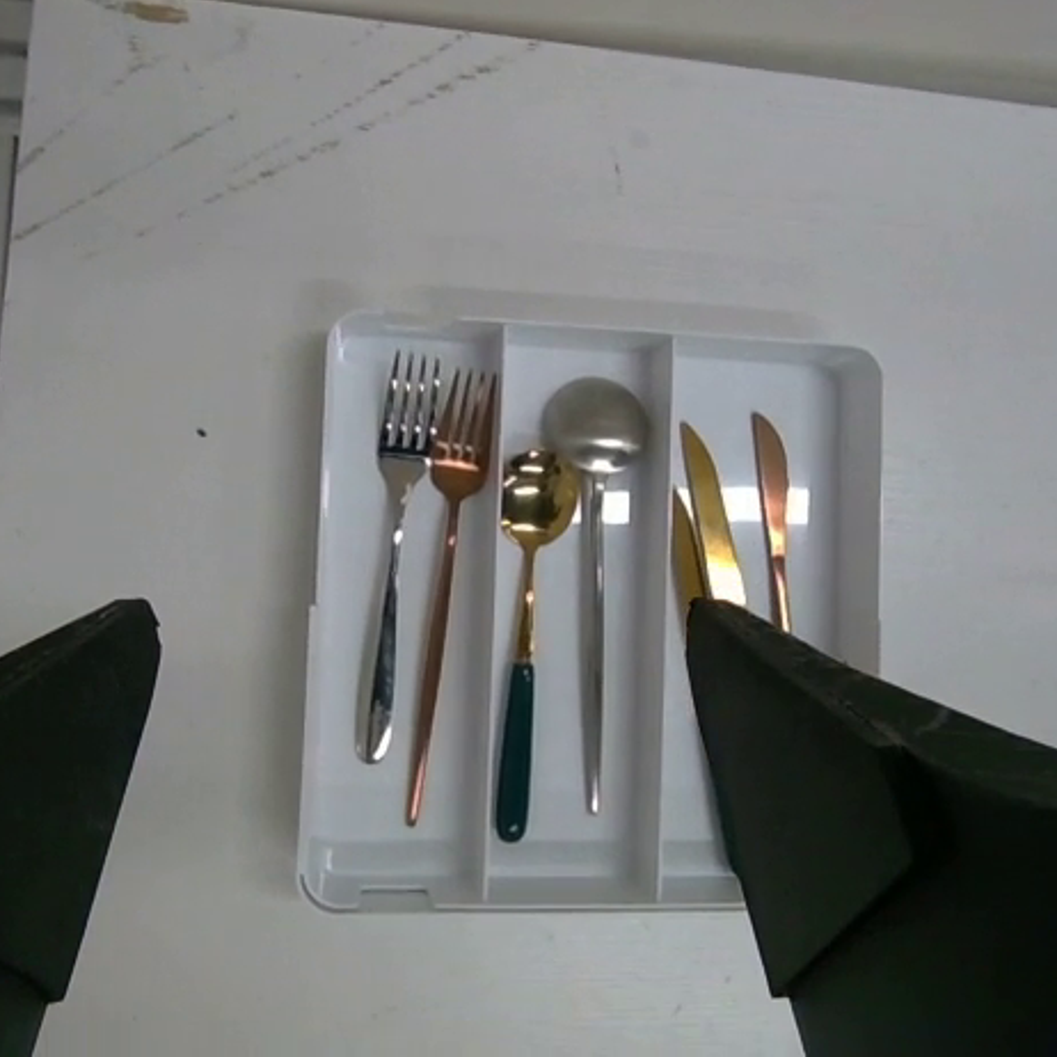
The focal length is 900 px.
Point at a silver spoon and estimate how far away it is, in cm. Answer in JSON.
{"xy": [593, 422], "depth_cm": 43.1}
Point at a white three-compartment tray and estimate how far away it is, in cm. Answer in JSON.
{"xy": [650, 852], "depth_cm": 42.7}
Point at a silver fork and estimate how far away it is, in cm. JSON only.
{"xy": [410, 399], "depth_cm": 43.0}
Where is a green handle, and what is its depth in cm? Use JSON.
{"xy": [513, 788], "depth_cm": 42.1}
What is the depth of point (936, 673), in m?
0.459
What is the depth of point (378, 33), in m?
0.442
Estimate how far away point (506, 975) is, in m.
0.430
